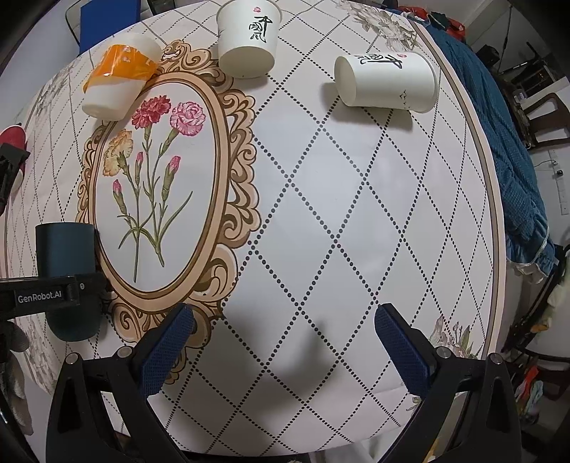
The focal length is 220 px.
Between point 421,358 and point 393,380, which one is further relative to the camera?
point 393,380

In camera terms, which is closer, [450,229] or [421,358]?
[421,358]

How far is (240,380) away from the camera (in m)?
0.167

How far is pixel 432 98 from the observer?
0.136 meters

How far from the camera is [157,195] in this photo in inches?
6.59

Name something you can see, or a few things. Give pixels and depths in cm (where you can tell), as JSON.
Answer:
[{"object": "patterned tablecloth", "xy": [338, 214], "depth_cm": 17.7}, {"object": "blue-covered chair", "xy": [506, 150]}]

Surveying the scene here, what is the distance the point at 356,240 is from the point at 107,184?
0.247 meters

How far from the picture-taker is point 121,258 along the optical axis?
16.4cm

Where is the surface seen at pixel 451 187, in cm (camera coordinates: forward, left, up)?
(18.6, -18.8, 6.0)

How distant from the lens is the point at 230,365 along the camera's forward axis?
0.550 feet

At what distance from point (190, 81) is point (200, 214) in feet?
0.495

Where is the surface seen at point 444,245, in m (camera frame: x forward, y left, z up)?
(0.183, -0.168, -0.004)

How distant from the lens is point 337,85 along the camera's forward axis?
0.171 m

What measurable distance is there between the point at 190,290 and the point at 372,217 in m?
0.166

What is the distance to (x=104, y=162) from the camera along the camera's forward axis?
6.46 inches

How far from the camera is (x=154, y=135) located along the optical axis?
0.168 m

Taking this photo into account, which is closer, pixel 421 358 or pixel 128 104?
pixel 421 358

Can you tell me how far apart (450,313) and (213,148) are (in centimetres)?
29.6
